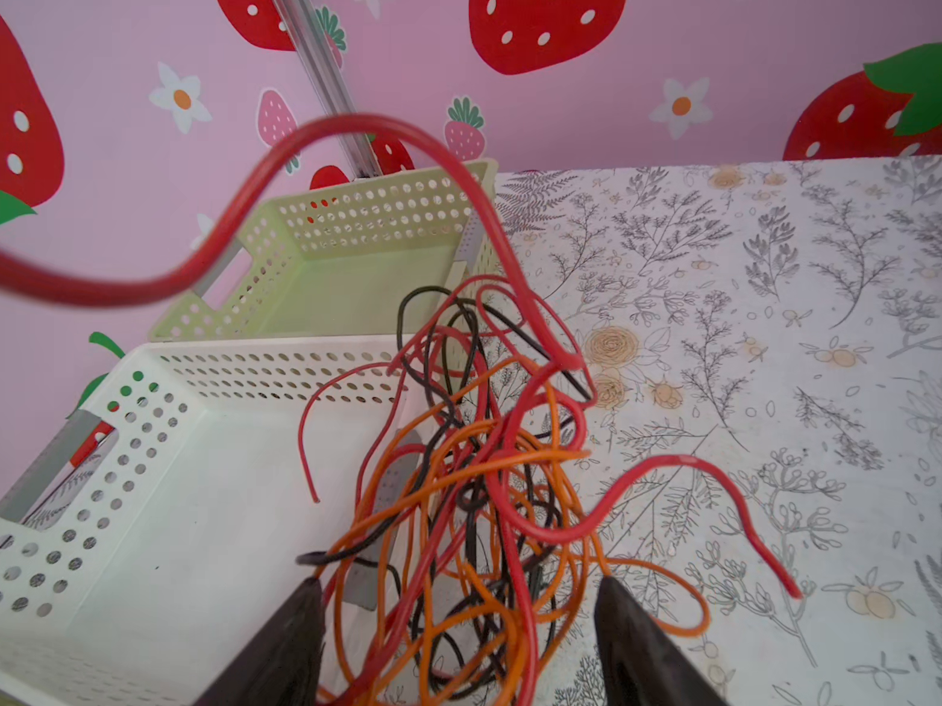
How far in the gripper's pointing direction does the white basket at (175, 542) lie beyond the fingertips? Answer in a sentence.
The axial distance from the jaws to the white basket at (175, 542) is 16.8 cm.

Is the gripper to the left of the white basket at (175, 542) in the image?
no

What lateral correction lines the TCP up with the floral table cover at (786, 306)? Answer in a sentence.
The left-right offset of the floral table cover at (786, 306) with respect to the end effector is 23.8 cm to the right.

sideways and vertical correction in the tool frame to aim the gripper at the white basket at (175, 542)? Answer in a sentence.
The in-plane displacement from the gripper axis to the white basket at (175, 542) amounts to 22.3 cm to the left and 17.2 cm down.

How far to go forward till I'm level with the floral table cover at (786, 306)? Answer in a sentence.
Counting only the direction the gripper points, the floral table cover at (786, 306) is ahead of the jaw tips by 21.3 cm.

